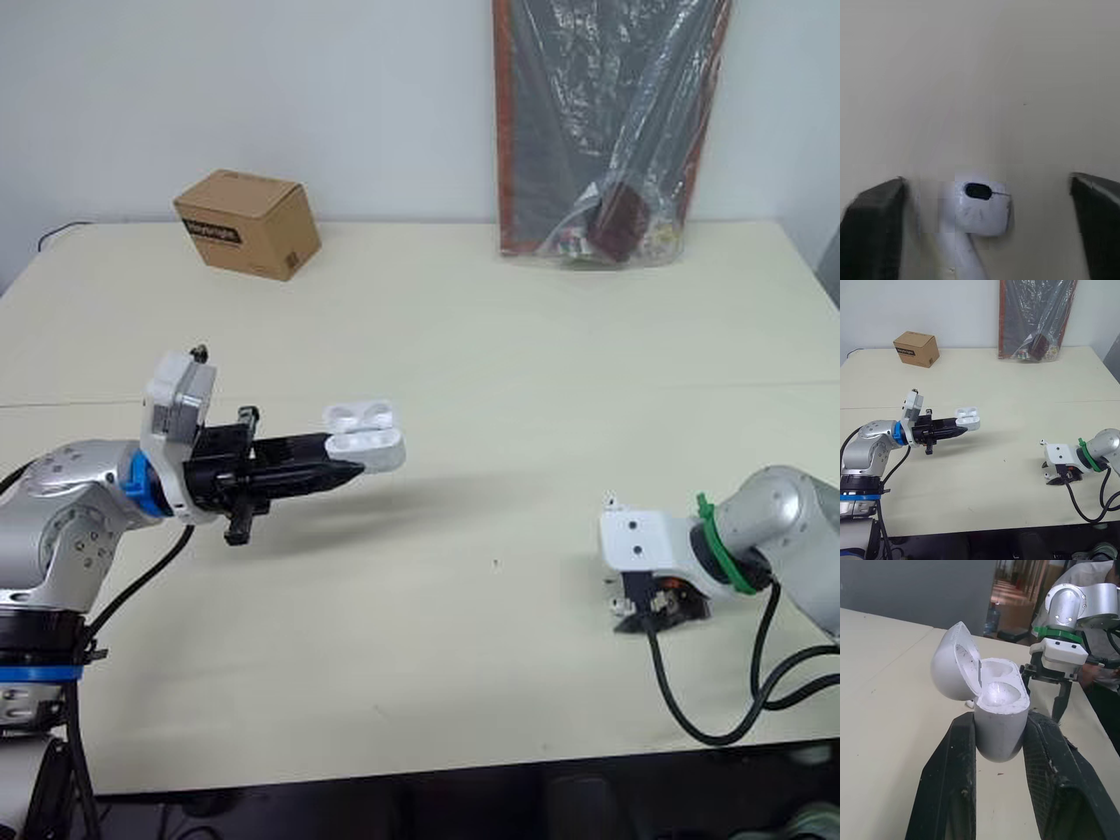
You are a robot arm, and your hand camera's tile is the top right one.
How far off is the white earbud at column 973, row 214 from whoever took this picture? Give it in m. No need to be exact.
0.10m
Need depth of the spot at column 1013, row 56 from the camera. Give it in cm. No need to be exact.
11cm
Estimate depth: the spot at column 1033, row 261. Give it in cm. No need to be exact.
10cm
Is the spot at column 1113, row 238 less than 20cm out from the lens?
yes
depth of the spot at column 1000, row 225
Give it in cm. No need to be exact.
10cm
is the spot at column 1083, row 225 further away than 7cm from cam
yes
